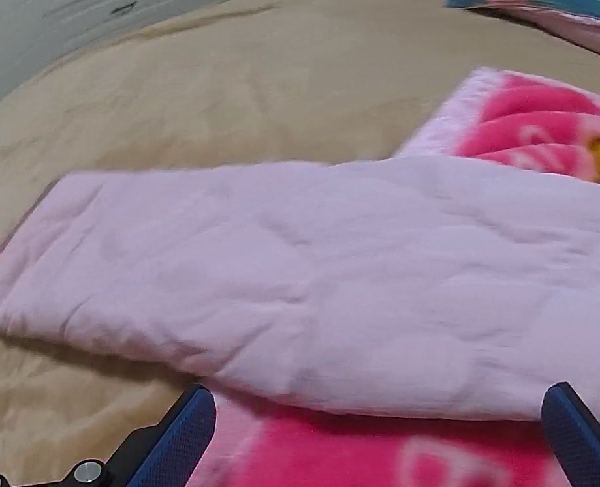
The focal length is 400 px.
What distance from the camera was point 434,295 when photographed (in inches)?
6.11

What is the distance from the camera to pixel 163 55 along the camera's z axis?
22.84 inches

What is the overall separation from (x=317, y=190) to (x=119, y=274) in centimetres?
12.1

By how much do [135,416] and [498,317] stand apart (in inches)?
6.74

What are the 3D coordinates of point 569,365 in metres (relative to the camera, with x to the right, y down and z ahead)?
(0.100, 0.045, 0.121)

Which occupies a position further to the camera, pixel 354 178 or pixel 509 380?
pixel 354 178

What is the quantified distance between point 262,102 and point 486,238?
0.984 feet

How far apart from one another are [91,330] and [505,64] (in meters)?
0.65

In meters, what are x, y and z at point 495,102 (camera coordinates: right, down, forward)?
(0.194, -0.151, 0.362)

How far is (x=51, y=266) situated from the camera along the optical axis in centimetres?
22.4

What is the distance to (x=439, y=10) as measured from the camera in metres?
0.83

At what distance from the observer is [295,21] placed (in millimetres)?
679

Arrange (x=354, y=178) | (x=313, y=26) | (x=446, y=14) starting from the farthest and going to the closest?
(x=446, y=14) → (x=313, y=26) → (x=354, y=178)

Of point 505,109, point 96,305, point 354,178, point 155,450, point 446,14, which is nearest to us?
point 155,450

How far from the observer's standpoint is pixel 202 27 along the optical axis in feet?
2.27

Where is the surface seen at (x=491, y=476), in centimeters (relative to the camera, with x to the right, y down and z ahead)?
(7.3, 9.3, 12.7)

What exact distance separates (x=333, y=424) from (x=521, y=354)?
8.1 centimetres

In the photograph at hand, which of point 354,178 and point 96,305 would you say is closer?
point 96,305

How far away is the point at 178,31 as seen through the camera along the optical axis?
27.36 inches

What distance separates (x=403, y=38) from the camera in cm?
60.7

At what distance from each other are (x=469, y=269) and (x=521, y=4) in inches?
39.67

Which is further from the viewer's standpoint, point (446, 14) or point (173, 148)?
point (446, 14)

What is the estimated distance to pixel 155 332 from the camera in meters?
0.17
